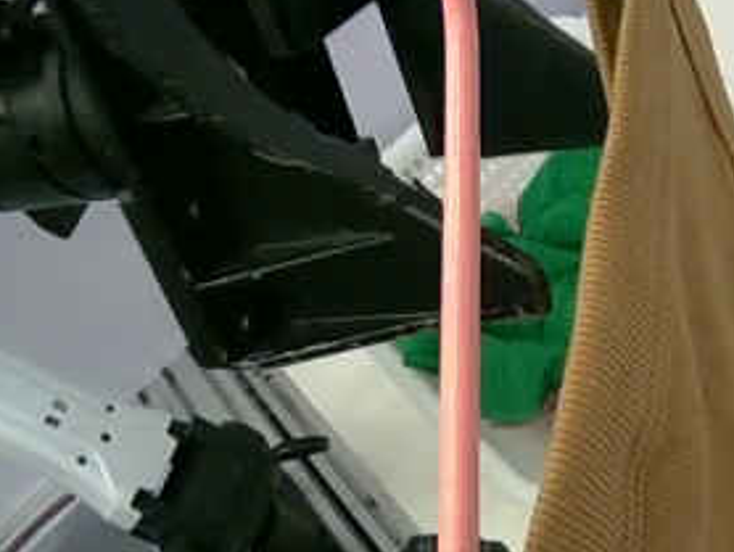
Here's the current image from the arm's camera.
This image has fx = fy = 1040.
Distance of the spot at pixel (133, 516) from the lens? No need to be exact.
around 58 cm
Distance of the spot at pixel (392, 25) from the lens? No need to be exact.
around 32 cm
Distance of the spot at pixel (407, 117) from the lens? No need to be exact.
around 96 cm
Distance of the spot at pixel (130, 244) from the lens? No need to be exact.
around 89 cm
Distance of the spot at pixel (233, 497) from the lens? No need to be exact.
around 60 cm
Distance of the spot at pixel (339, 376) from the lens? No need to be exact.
around 81 cm
